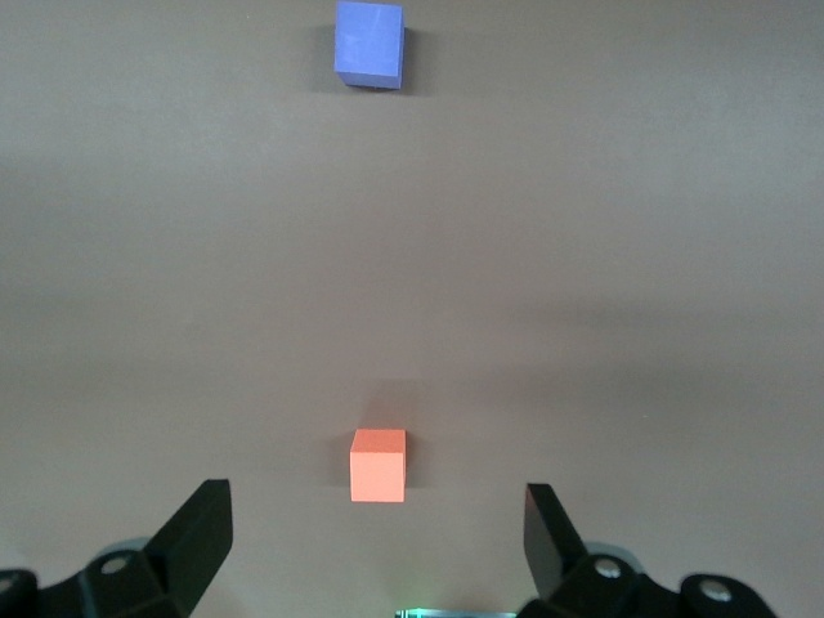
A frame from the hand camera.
You point straight at the purple block at <368, 43> after moving 0.029m to the left and 0.270m up.
The gripper's remaining advance to be level with the purple block at <368, 43> is 0.325m.
Measured from the fingertips, the orange block at <379, 465> is 0.422m away.
